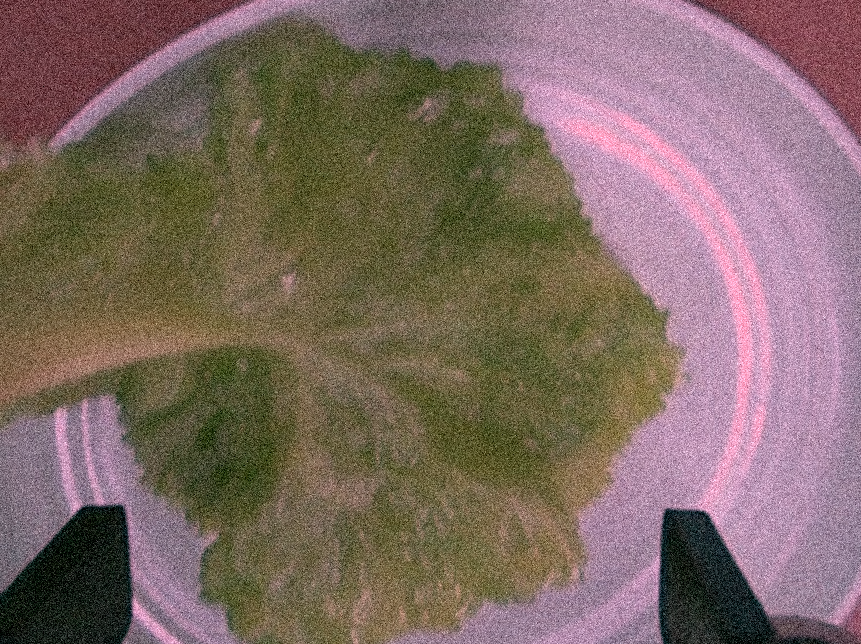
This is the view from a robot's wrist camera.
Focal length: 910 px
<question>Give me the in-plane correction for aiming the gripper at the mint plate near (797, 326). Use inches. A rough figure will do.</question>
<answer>3 in right, 1 in up</answer>
